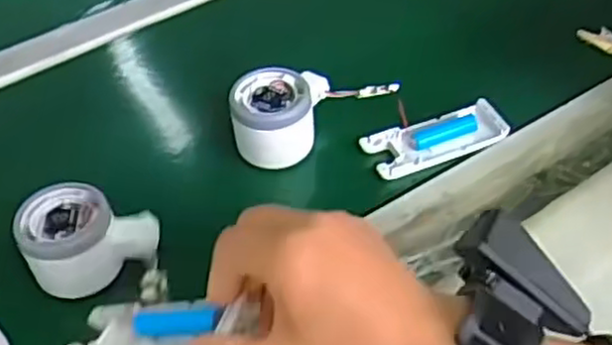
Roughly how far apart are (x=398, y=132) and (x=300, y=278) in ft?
0.811

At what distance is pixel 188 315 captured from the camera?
387 millimetres

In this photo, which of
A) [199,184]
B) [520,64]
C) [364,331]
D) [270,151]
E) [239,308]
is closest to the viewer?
[364,331]

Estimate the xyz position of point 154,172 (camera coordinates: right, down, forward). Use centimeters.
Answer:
(-13.3, 0.0, 64.3)

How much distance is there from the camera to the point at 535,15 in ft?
2.767

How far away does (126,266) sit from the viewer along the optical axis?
0.485m

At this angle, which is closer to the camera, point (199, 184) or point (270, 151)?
point (270, 151)

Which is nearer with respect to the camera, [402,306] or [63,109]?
[402,306]

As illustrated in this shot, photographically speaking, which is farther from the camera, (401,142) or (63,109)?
(63,109)

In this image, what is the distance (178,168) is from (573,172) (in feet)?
1.069

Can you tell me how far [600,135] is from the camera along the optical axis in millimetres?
531

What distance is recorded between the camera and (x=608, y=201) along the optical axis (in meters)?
0.491

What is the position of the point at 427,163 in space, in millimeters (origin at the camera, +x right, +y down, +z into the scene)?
(87, -7, 527)

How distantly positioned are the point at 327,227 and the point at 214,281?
68 millimetres

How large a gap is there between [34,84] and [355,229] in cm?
40.3

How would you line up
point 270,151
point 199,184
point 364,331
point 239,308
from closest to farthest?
point 364,331, point 239,308, point 270,151, point 199,184

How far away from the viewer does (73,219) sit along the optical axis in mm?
456

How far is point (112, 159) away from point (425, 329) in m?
0.403

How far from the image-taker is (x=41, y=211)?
461mm

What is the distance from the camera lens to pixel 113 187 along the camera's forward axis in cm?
64.8

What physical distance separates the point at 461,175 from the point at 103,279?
256 mm

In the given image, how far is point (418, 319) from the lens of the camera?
322mm

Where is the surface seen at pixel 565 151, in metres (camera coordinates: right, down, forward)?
(0.185, -0.015, 0.522)
